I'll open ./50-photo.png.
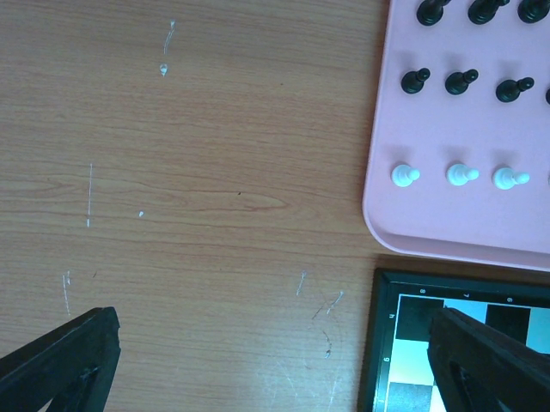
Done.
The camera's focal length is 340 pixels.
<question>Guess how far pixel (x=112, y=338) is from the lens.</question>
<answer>9.1 cm.</answer>
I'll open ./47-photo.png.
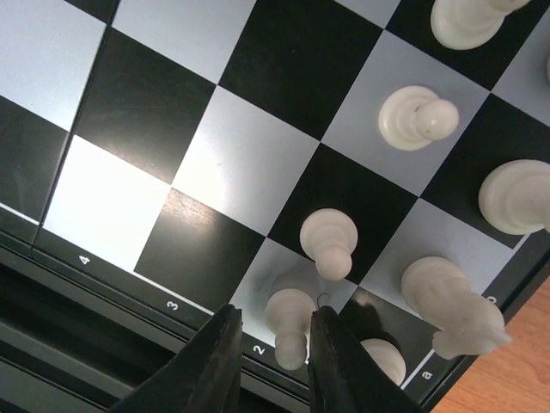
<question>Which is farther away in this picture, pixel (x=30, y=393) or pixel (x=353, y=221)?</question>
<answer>Pixel (x=30, y=393).</answer>
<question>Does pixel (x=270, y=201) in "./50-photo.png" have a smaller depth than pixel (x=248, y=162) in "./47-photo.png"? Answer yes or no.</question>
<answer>No.</answer>
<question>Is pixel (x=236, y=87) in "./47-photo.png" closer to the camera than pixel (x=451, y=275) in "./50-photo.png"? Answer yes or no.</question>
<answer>Yes.</answer>
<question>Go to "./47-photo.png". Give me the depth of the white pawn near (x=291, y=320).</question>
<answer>9.4 cm.</answer>
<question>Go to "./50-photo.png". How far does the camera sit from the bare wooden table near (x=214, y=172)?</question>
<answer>24.7 cm.</answer>
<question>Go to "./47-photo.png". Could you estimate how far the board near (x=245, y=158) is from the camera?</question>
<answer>9.4 cm.</answer>
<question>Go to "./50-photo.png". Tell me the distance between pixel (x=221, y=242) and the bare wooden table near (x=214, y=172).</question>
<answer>5.2 cm.</answer>
